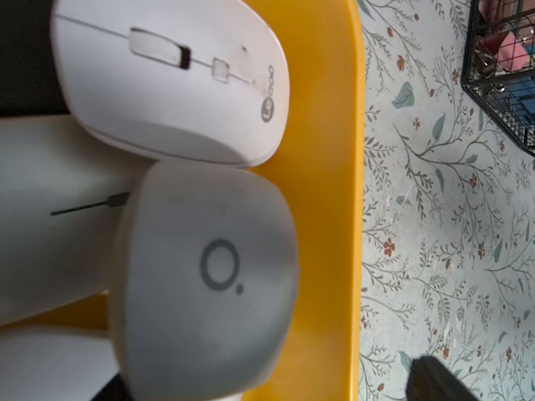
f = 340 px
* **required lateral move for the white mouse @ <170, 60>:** left
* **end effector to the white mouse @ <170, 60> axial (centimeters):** 3.6
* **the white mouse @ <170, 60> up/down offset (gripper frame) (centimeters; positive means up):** +7.4
